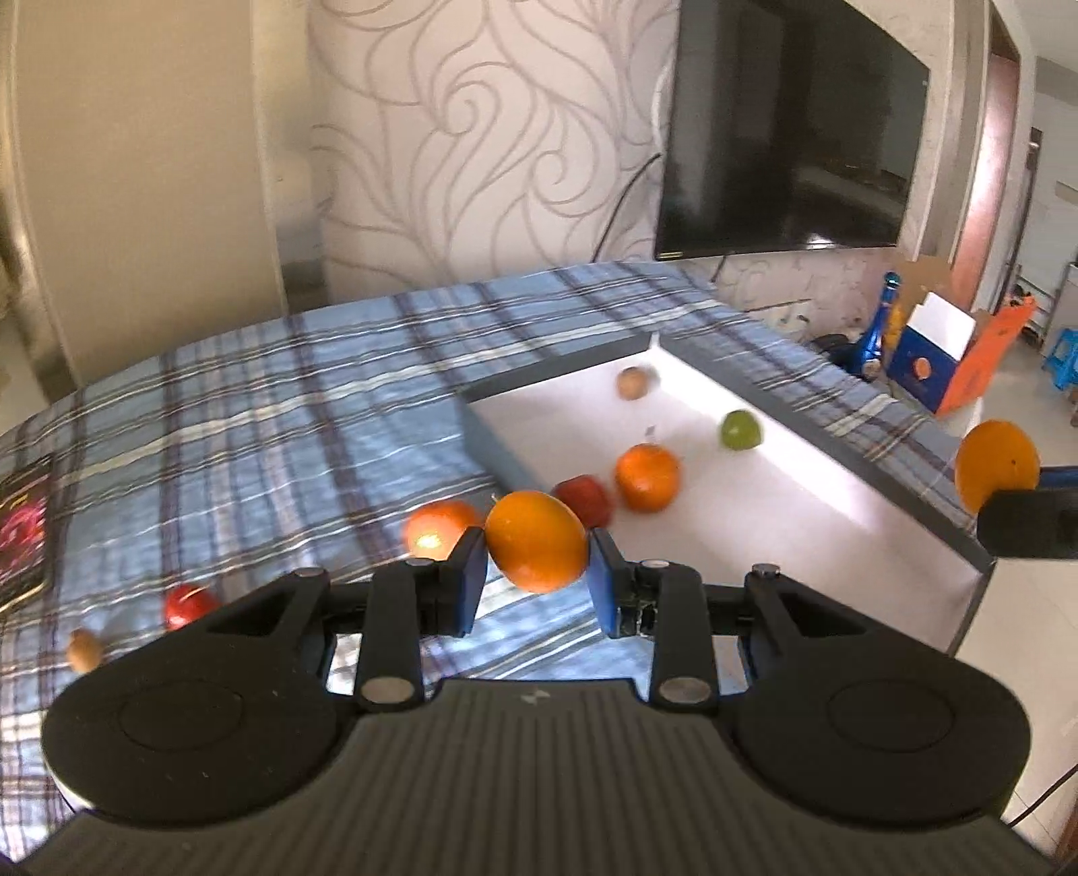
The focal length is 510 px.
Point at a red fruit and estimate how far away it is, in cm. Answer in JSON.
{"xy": [585, 497], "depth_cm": 25.0}
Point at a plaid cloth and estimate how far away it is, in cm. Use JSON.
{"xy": [234, 460], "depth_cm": 30.6}
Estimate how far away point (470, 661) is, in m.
0.209
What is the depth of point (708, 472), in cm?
31.0
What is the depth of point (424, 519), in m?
0.238
